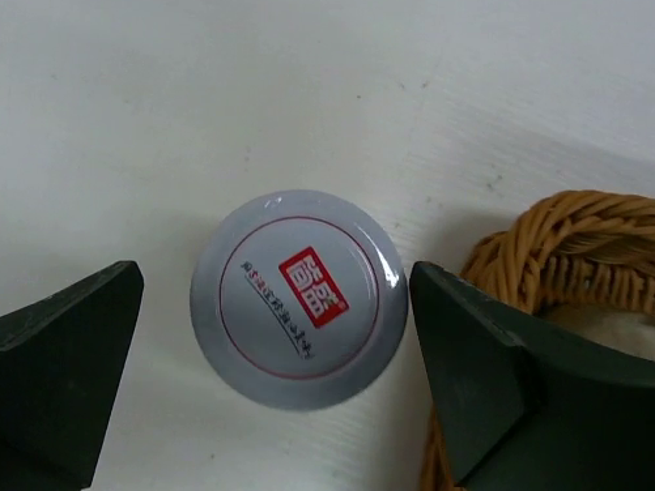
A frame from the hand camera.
* **object width the short red-labelled jar:** 2.4 in
* **range to the short red-labelled jar:** 5.5 in
